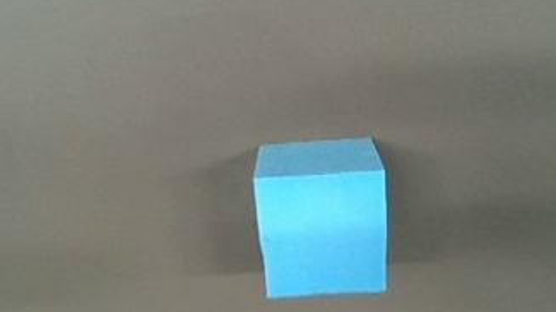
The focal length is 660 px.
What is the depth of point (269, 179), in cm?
29.4
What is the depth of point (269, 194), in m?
0.30
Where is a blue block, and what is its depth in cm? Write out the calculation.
Location: (319, 189)
Opposite edges: (259, 221), (385, 214)
Apparent size = √((385 − 259)² + (221 − 214)²) = 126 px
Actual size ≈ 5.7 cm
Distance = focal length × actual size ÷ apparent size = 660 × 5.7 ÷ 126 = 29.9 cm
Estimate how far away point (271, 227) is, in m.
0.30
